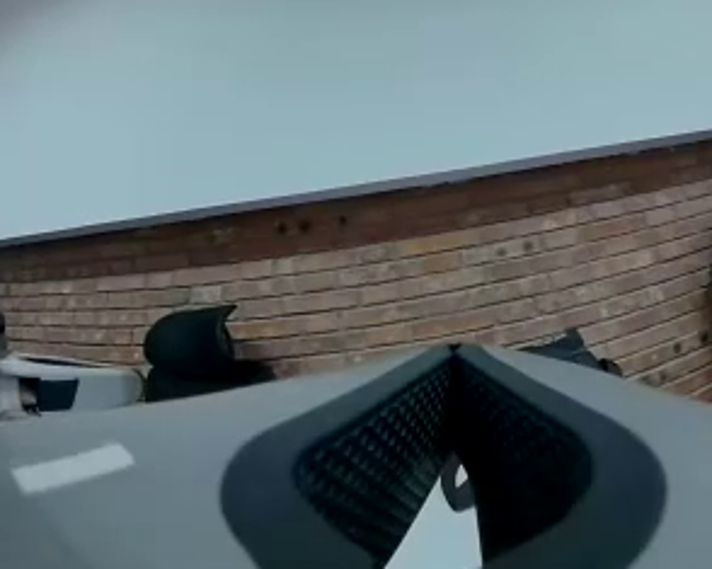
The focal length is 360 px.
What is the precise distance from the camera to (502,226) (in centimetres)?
99.7

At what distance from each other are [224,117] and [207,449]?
3.823 feet

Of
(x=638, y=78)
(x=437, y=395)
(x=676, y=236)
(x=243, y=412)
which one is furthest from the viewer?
(x=676, y=236)

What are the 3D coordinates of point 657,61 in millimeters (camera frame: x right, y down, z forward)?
(958, -677, 758)

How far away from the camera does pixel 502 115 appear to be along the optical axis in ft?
2.87

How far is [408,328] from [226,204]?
60.6cm

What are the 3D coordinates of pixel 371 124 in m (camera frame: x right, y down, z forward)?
(0.029, -0.434, 0.951)

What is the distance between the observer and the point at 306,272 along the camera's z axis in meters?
1.12

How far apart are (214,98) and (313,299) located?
0.69m

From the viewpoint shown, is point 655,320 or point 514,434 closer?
point 514,434

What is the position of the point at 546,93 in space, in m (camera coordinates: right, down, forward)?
(0.533, -0.534, 0.846)

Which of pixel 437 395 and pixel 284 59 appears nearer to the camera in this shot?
pixel 437 395

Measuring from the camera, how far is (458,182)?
3.379 feet

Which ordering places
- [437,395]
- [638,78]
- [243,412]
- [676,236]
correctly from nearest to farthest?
[243,412], [437,395], [638,78], [676,236]

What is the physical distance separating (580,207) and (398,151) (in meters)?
0.58

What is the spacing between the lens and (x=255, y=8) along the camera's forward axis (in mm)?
1055

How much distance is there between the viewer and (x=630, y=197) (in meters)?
0.90

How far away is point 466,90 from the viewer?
0.90m

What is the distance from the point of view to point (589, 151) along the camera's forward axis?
0.84 m

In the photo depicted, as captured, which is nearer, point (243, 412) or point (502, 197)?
point (243, 412)

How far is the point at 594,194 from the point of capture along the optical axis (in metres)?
0.93

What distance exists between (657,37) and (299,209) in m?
1.36

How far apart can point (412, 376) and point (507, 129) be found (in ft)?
3.17
